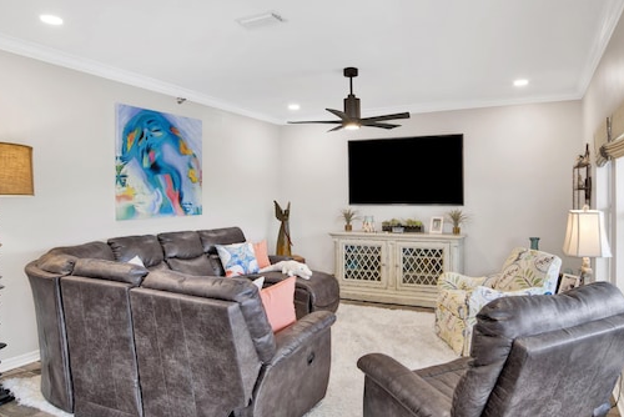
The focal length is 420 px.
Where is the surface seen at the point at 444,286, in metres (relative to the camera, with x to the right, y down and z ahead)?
(1.29, 0.75, 4.03)

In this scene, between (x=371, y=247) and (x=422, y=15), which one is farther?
(x=371, y=247)

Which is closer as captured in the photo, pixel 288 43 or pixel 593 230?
pixel 593 230

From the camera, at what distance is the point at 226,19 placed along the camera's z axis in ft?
9.70

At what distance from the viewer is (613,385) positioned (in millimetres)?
1612

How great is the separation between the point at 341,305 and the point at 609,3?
4.07 metres

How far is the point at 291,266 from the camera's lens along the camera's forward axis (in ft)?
15.4

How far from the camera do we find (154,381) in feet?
7.74

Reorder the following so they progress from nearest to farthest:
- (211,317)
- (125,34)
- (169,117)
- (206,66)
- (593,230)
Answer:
(211,317)
(593,230)
(125,34)
(206,66)
(169,117)

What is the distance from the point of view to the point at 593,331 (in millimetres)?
1392

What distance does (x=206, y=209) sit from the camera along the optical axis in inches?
211

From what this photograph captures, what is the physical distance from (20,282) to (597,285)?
4.03 m

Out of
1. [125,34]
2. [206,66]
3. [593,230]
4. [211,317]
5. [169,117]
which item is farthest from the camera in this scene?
[169,117]

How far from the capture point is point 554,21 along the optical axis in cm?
284

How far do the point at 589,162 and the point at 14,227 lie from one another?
499 centimetres

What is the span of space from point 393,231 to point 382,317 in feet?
4.31

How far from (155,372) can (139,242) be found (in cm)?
208

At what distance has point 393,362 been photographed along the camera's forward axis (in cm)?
196

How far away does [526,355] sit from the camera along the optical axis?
1.30 metres

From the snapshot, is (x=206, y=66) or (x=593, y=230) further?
(x=206, y=66)

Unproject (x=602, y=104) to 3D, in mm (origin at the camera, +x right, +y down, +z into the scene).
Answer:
(2304, -827, 3199)

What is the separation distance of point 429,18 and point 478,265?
11.4 ft

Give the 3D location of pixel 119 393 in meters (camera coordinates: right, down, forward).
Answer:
(-1.09, 1.06, 2.51)
